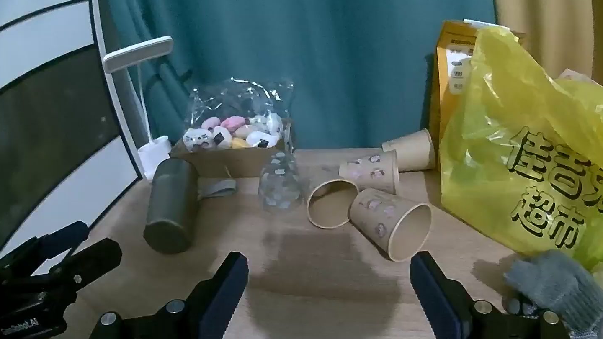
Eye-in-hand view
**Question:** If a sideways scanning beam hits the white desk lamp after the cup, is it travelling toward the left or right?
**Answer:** Left

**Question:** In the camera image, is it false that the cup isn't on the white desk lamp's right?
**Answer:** Yes

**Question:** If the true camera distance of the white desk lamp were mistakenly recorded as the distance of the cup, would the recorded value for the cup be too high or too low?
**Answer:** Too high

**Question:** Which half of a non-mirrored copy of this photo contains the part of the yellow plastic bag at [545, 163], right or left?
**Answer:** Right

